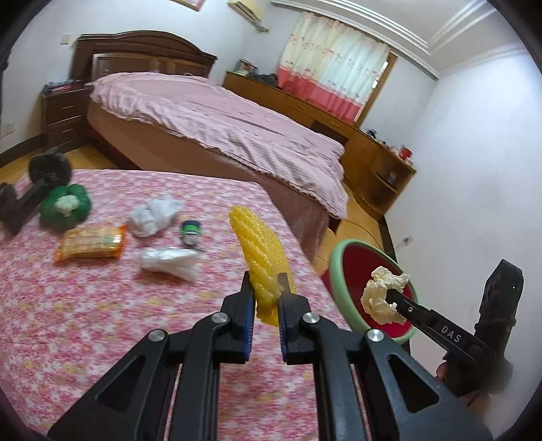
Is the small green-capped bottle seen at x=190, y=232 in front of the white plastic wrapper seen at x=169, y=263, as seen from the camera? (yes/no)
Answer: No
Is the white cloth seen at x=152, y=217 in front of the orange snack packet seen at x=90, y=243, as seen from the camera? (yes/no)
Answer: No
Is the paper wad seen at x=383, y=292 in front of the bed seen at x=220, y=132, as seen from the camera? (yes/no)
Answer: Yes
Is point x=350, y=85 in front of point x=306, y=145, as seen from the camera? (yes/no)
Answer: No
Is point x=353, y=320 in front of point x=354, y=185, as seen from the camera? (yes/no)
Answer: Yes
